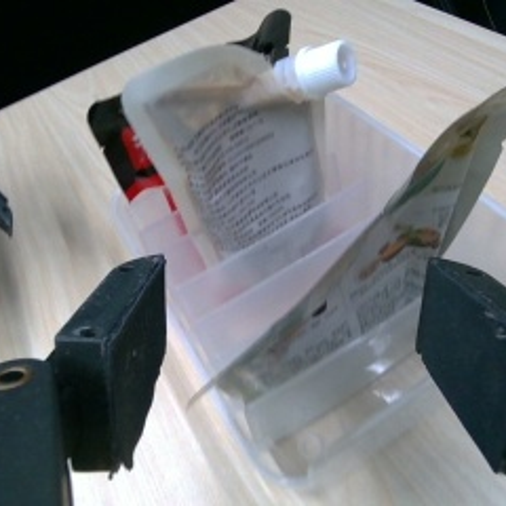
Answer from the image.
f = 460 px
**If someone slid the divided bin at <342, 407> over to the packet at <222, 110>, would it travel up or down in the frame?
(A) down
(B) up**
(B)

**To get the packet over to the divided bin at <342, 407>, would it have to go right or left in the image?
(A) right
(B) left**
(A)

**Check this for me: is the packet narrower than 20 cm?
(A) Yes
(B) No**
(A)

